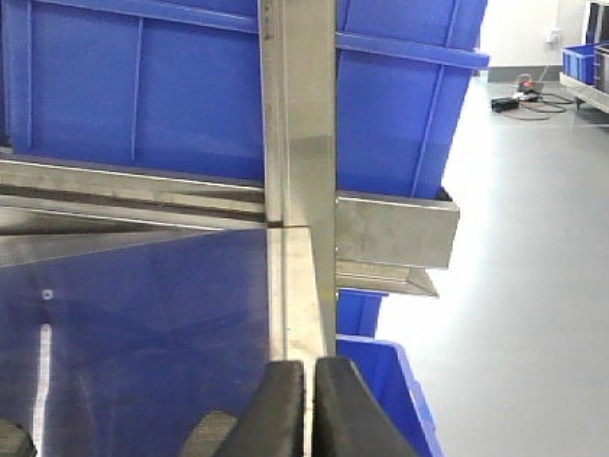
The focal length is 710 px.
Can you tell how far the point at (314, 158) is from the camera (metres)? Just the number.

0.633

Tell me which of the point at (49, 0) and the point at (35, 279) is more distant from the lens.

point at (49, 0)

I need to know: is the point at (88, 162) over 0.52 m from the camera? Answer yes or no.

Yes.

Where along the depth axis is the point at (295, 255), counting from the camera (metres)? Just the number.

0.594

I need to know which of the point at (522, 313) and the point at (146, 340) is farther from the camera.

point at (522, 313)

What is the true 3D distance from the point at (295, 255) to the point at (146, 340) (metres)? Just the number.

0.166

